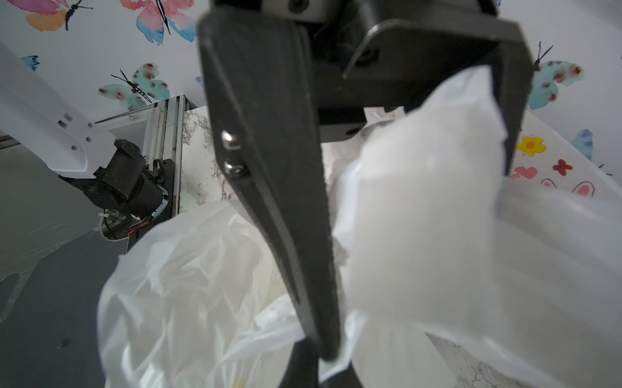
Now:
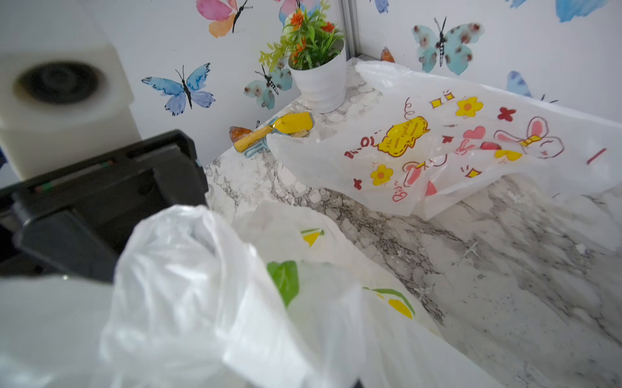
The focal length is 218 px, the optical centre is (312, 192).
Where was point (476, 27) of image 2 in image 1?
[577, 71]
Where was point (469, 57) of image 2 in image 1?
[553, 97]
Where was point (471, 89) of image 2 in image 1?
[541, 129]
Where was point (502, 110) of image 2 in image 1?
[561, 162]
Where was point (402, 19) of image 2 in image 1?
hidden
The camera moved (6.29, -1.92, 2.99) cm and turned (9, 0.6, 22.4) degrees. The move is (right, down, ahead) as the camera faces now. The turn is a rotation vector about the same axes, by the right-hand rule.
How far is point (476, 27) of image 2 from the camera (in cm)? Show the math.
In image 1: (577, 71)
Lens distortion: small, but non-square pixels can throw off triangulation
Estimated depth ≈ 38.4 cm
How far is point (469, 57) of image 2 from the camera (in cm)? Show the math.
In image 1: (553, 97)
Lens distortion: small, but non-square pixels can throw off triangulation
Estimated depth ≈ 42.0 cm
